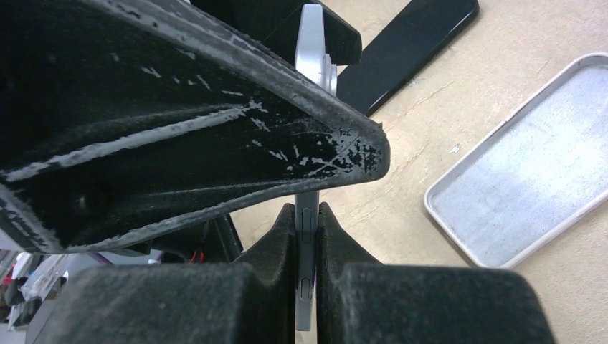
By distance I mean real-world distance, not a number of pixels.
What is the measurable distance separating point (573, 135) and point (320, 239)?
0.653ft

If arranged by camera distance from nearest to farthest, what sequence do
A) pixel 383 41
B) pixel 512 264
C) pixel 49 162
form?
pixel 49 162 < pixel 512 264 < pixel 383 41

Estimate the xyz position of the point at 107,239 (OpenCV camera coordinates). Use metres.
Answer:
(-0.048, 0.015, 0.073)

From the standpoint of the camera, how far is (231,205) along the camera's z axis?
0.08 meters

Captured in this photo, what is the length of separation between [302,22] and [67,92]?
66 millimetres

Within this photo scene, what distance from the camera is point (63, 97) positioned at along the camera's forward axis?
63 mm

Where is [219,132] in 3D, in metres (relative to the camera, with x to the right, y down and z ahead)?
(-0.020, -0.010, 0.069)

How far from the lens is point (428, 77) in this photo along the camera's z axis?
0.28m

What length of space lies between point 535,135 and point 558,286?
0.10m

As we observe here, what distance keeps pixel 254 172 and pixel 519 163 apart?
0.680ft

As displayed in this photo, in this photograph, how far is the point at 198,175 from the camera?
76 mm

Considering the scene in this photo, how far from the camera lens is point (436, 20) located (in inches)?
11.27

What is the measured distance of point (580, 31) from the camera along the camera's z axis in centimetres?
21.8

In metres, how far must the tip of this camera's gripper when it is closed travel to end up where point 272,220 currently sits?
0.20

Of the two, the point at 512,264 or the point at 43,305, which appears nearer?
the point at 512,264

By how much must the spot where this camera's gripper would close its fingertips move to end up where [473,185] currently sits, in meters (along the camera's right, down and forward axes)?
(0.120, -0.009, 0.075)

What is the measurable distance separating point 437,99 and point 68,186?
0.27 metres

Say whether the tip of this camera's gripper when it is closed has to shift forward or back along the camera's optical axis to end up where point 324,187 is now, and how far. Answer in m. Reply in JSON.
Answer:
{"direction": "back", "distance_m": 0.071}

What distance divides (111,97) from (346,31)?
11.0cm

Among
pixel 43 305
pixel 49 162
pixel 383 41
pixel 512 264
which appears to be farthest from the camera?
pixel 43 305

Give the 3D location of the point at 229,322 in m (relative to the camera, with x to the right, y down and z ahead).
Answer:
(-0.008, 0.014, 0.031)

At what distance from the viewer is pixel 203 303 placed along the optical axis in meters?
0.03

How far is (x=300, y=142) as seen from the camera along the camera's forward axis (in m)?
0.07

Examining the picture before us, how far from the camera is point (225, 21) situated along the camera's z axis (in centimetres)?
14.4

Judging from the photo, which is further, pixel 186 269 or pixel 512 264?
pixel 512 264

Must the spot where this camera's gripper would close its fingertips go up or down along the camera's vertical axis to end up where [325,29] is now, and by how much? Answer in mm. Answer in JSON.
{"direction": "up", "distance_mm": 83}

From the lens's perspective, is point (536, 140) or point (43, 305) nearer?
point (536, 140)
